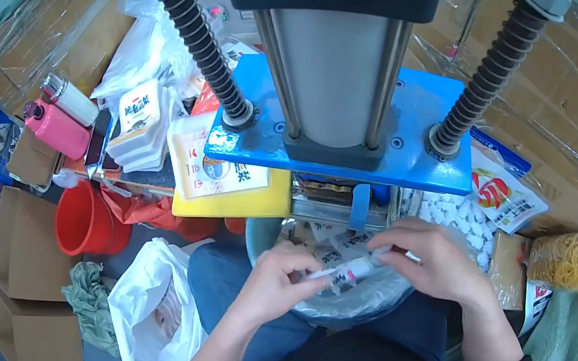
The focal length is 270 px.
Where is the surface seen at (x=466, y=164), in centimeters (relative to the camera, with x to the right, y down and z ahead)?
(14.9, -1.6, 19.7)

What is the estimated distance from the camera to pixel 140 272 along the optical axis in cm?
70.2

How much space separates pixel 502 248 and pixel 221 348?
1.428 feet

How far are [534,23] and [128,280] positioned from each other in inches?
36.73

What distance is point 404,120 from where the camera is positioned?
216mm

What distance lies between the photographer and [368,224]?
0.43 meters

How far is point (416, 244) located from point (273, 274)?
152 millimetres

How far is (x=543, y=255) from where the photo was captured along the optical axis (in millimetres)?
255

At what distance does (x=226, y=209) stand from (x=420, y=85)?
34.0 cm

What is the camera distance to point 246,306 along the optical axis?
0.28 metres

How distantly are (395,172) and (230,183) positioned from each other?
0.30 metres

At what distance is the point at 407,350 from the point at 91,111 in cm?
93.5

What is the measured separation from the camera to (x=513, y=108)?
20.7cm

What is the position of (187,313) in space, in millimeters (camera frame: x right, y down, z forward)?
(-271, 332, 609)

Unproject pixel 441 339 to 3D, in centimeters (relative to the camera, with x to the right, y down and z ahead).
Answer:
(30.2, 32.4, 42.1)

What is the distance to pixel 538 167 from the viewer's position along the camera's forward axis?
0.22m

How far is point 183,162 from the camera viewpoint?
0.45 m

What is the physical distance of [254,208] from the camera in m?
0.43
